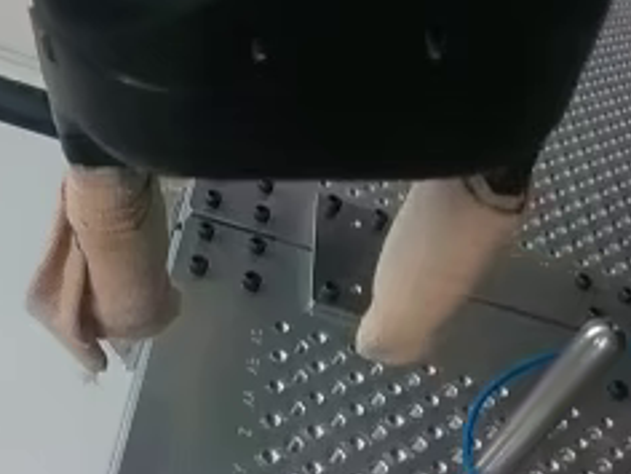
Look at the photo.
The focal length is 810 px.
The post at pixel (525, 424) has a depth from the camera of 248mm.
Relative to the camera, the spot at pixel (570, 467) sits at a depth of 411mm.
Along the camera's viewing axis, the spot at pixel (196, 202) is 471mm out.
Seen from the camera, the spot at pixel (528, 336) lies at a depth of 479mm.
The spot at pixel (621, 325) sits 521mm from the camera.
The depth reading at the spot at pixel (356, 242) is 485mm.
